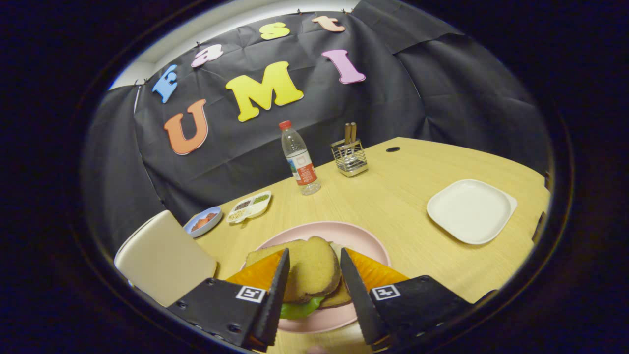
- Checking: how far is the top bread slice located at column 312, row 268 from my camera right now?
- 122 mm
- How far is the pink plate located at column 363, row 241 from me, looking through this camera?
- 192 mm
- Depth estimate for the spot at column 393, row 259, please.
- 160 mm
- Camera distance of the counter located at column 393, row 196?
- 284 mm
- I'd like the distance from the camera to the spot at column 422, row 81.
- 597 mm
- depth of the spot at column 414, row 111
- 763 mm
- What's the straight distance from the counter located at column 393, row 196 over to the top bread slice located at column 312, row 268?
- 228 mm
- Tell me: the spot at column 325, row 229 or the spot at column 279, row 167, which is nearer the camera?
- the spot at column 325, row 229
